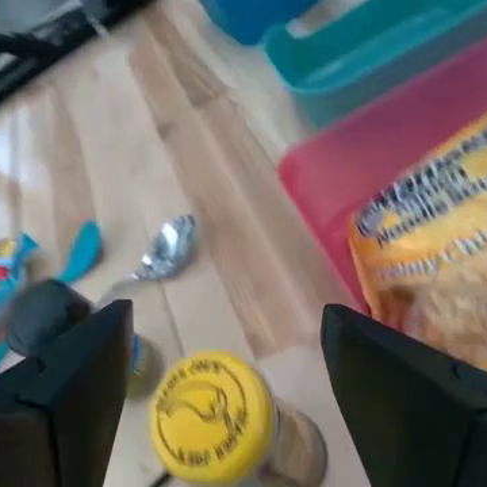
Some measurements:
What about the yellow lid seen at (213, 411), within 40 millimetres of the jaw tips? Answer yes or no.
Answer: no
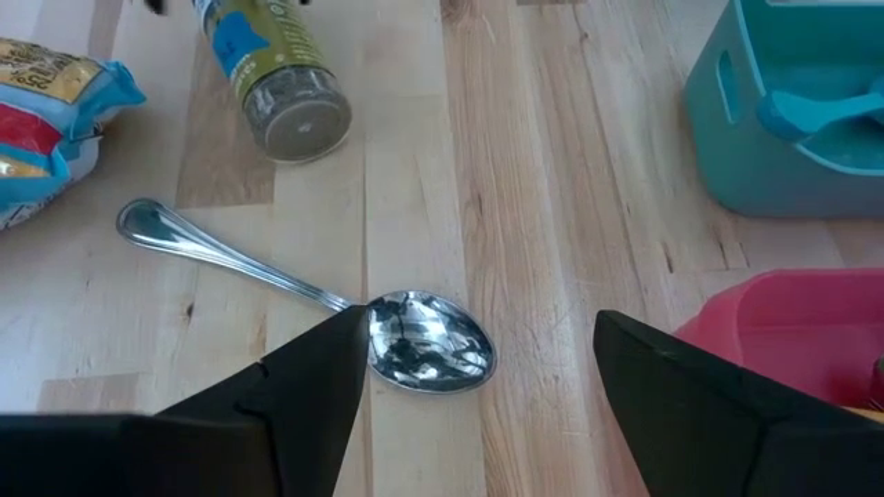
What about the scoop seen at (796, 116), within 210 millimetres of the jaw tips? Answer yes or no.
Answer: yes
